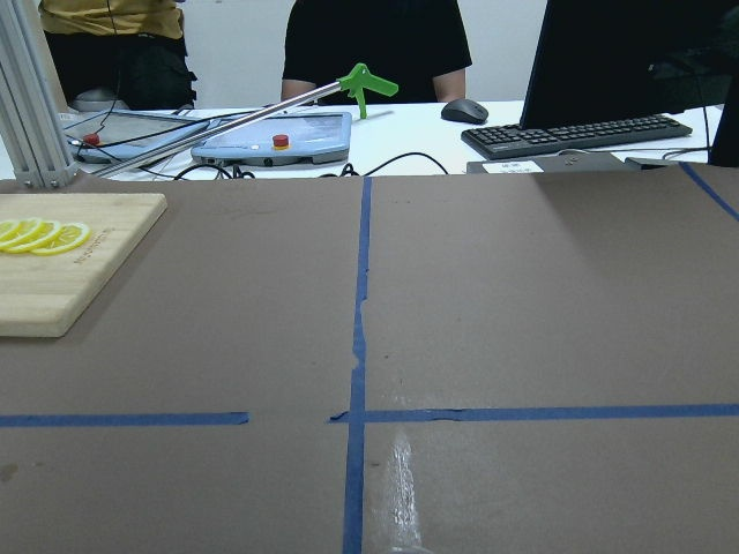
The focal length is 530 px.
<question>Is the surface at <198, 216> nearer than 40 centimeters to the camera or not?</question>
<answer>No.</answer>
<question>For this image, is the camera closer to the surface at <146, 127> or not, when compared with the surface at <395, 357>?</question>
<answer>No.</answer>
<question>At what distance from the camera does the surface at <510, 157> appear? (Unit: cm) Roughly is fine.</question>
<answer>100</answer>
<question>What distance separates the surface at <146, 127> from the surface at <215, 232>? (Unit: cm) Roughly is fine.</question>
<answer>67</answer>
